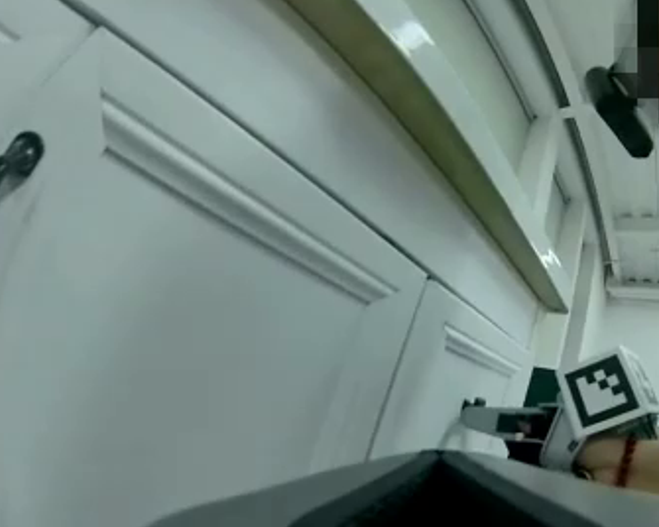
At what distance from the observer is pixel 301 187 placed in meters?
0.200

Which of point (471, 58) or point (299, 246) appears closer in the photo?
point (299, 246)

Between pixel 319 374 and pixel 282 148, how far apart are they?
0.497 ft

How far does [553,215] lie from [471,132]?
2.665m

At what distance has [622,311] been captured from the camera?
9.195 ft

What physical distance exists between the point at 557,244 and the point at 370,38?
2848 millimetres

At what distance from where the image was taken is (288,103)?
0.194 m

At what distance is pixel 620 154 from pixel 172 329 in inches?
127.74

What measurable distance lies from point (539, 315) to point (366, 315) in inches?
14.99

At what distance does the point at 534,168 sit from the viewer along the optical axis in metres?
1.622

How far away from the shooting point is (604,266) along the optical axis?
299.6 centimetres

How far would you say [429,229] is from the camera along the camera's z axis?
0.265 meters

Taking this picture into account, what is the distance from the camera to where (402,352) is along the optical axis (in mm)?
248

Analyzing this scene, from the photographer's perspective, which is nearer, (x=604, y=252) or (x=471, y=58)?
(x=471, y=58)

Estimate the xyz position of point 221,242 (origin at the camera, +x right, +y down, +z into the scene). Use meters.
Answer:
(-0.061, -0.012, 0.176)

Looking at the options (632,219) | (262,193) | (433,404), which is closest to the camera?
(262,193)

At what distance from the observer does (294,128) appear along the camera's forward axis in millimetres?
197

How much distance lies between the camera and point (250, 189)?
18.4 cm

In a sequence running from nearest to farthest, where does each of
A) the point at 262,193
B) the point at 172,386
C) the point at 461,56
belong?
the point at 172,386 < the point at 262,193 < the point at 461,56

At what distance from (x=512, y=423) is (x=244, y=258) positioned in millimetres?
267

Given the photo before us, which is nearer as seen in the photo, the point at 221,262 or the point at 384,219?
the point at 221,262

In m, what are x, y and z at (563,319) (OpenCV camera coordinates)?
(1.868, 0.425, 1.861)

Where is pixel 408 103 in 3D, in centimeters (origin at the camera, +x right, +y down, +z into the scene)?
(5.5, -13.0, 22.4)
